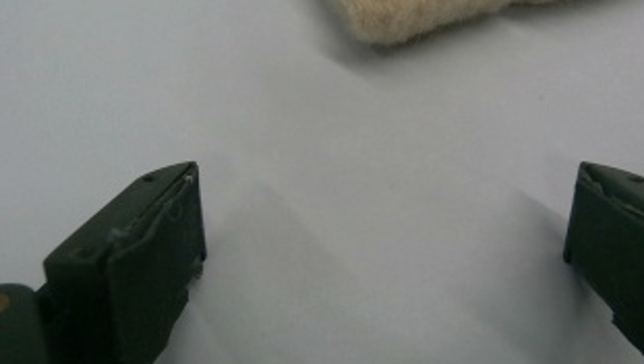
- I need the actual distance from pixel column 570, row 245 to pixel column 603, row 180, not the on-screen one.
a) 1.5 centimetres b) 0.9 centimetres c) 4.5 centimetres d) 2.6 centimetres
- d)
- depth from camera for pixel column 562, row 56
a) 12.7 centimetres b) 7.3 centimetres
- a)
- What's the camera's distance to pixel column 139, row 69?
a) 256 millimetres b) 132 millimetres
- b)
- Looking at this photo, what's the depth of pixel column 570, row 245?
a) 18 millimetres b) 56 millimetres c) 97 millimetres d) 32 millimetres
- c)
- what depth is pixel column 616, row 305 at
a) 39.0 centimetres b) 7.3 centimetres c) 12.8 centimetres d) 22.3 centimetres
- b)
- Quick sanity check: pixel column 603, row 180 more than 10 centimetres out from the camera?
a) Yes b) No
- b)
